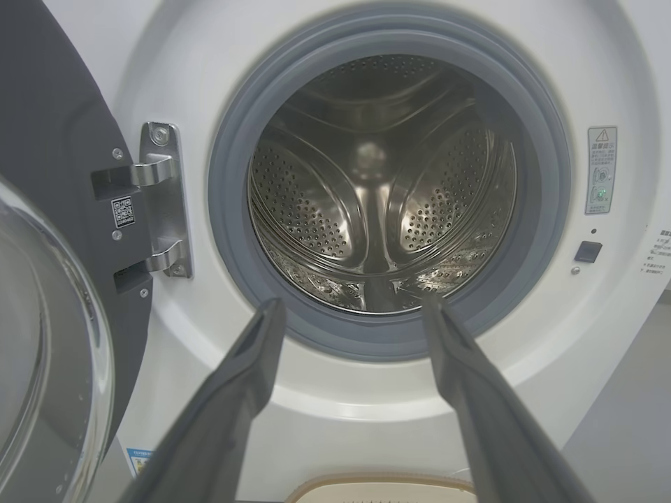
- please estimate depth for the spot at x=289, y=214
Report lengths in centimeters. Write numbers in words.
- sixty-two centimetres
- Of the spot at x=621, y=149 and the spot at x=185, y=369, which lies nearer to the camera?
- the spot at x=621, y=149
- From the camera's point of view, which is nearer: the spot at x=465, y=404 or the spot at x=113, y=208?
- the spot at x=465, y=404
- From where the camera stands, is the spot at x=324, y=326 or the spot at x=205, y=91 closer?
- the spot at x=205, y=91
